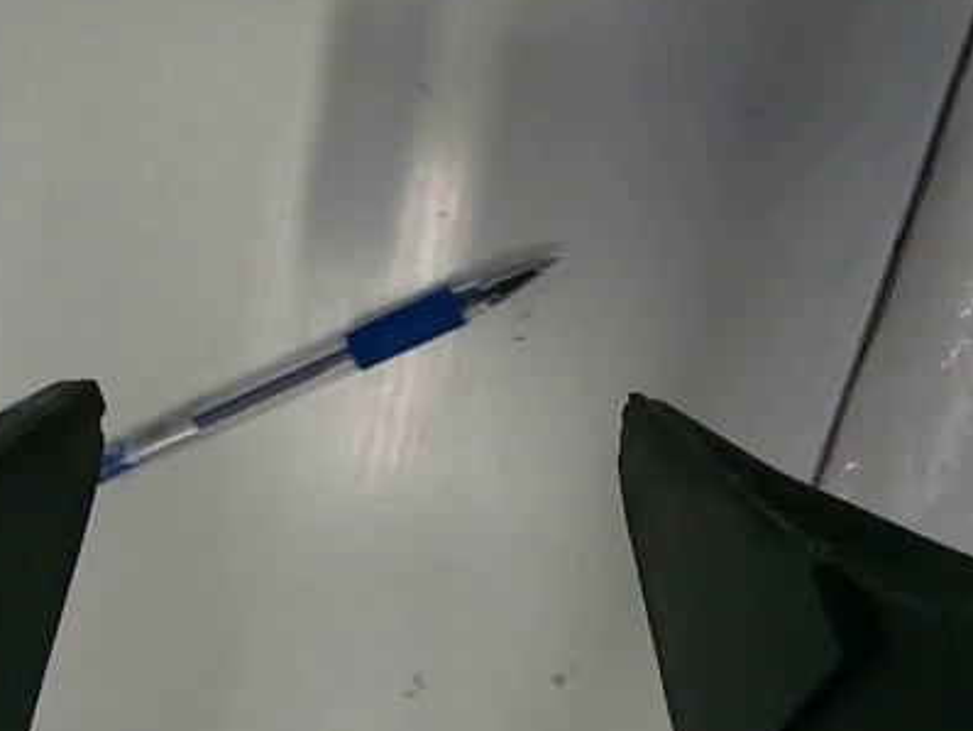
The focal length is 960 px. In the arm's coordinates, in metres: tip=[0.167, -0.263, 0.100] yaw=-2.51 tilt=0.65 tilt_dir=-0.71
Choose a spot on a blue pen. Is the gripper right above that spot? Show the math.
Blue pen: pixel (348, 353)
Where the gripper would land: (430, 294)
Offset right in the image ≈ -0.020 m
Offset up in the image ≈ -0.016 m
Image right, in the arm's axes = (cos(yaw), sin(yaw)) = (cos(-2.51), sin(-2.51)) = (-0.807, -0.590)
Image up, in the arm's axes = (-sin(yaw), cos(yaw)) = (0.590, -0.807)
Move = offset right · image right + offset up · image up = -0.020 · (-0.807, -0.590) + (-0.016) · (0.590, -0.807) = (0.007, 0.025) m
Goal = tip + move = (0.167, -0.263) + (0.007, 0.025) = (0.174, -0.238) m
Distance to move = √(0.007² + 0.025²) = 0.026 m
Lined up (within 0.02 m)? 0.026 ≥ 0.02, so no
